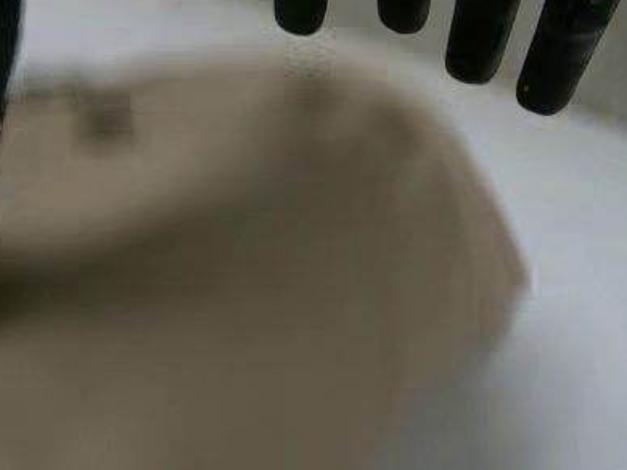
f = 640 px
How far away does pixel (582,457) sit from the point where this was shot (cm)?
29.3
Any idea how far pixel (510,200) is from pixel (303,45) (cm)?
32.1
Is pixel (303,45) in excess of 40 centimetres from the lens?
yep
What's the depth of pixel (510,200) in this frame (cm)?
47.2
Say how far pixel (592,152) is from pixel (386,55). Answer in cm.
24.3
